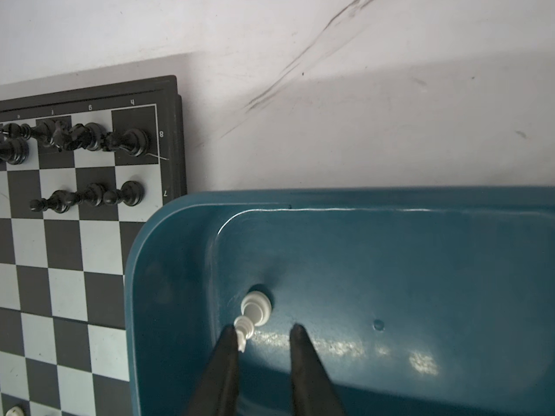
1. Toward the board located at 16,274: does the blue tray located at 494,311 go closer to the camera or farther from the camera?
Farther.
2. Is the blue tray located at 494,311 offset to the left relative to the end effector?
No.
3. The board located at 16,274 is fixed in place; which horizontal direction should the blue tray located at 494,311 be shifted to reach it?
Left.
